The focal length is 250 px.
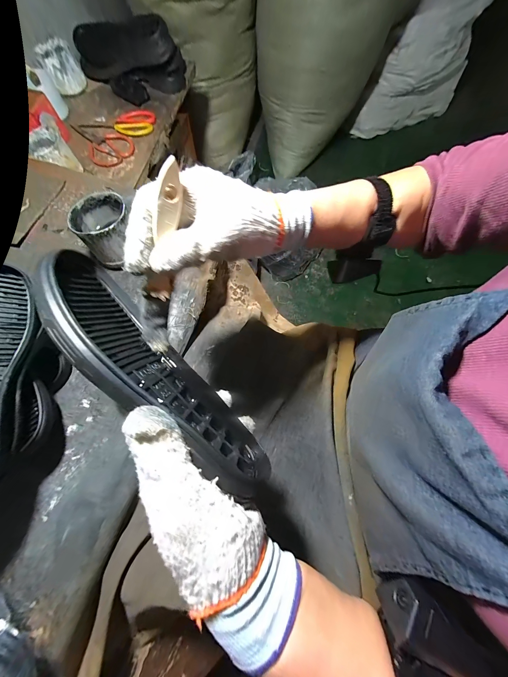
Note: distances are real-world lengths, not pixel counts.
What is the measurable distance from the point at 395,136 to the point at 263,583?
204.4cm

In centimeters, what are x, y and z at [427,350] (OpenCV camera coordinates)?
(12.8, 0.9, 18.5)

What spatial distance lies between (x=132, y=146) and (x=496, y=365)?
0.86 m

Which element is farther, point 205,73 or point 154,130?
point 205,73

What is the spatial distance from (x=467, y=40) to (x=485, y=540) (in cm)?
199.4

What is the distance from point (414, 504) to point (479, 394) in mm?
93

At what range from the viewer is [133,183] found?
0.58 m

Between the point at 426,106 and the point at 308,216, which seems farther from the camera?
the point at 426,106

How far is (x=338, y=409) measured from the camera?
36.7cm

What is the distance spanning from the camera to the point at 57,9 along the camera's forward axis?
0.75 m

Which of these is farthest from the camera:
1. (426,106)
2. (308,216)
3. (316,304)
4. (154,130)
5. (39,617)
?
(426,106)

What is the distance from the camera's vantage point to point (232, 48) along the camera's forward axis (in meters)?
1.06

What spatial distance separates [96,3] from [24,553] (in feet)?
4.93

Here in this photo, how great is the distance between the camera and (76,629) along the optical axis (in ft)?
0.99

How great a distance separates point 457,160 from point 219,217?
250mm

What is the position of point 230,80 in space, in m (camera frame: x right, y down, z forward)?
(-0.105, -1.126, 1.093)

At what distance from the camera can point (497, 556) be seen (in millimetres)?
143

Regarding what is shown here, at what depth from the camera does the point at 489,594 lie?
0.15 m

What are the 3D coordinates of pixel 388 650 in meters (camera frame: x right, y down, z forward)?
(0.092, 0.212, 0.170)

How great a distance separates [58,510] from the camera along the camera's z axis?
33.1 centimetres

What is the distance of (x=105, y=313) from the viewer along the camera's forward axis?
25.1 cm

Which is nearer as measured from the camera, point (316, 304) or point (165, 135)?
point (165, 135)

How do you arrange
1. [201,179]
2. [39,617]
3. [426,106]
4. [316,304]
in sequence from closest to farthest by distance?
[201,179]
[39,617]
[316,304]
[426,106]
